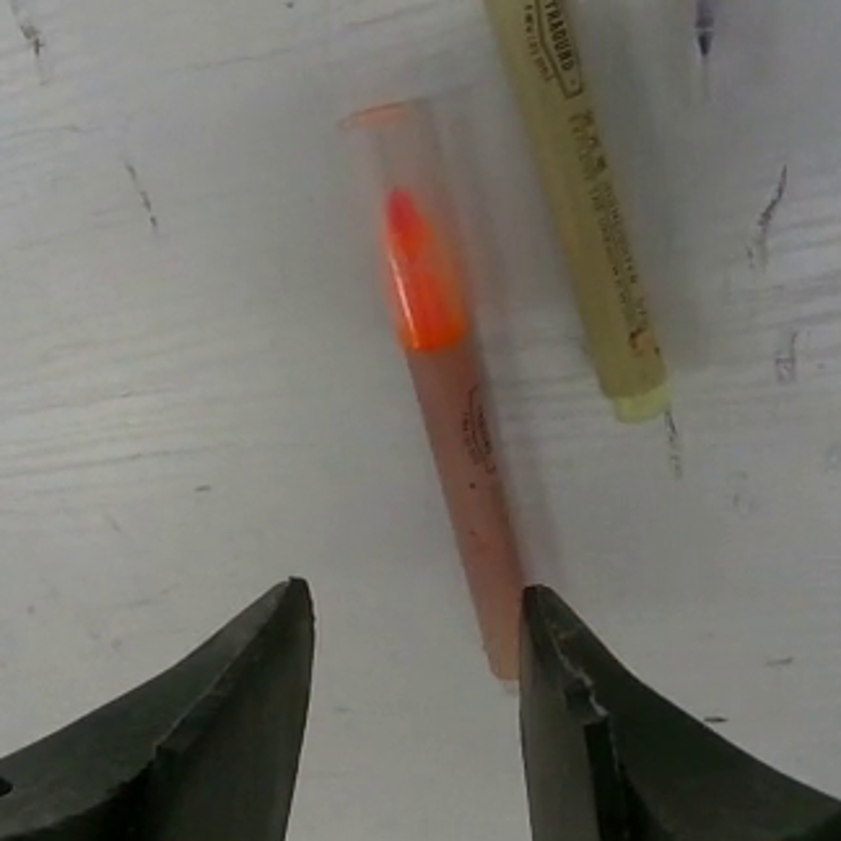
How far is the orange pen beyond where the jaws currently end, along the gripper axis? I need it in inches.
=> ~2.5 inches
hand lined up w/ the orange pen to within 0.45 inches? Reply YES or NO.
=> NO
